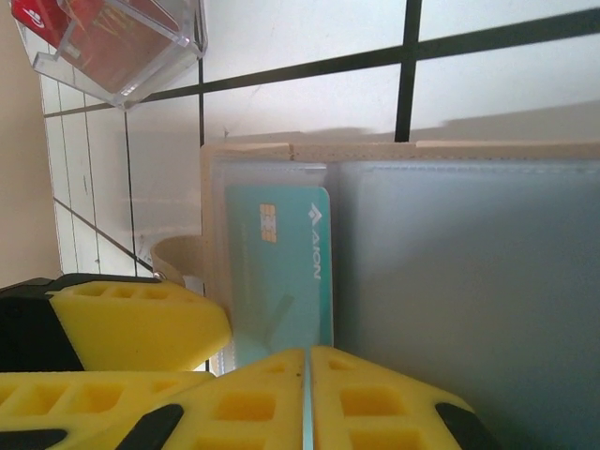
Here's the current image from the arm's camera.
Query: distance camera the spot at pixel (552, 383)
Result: roughly 0.065 metres
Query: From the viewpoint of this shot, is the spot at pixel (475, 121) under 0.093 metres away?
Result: yes
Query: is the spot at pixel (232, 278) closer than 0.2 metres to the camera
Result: yes
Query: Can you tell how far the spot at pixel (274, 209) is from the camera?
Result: roughly 0.106 metres
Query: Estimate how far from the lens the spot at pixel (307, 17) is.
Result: roughly 0.104 metres
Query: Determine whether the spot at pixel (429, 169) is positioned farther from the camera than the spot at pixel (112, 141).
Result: no
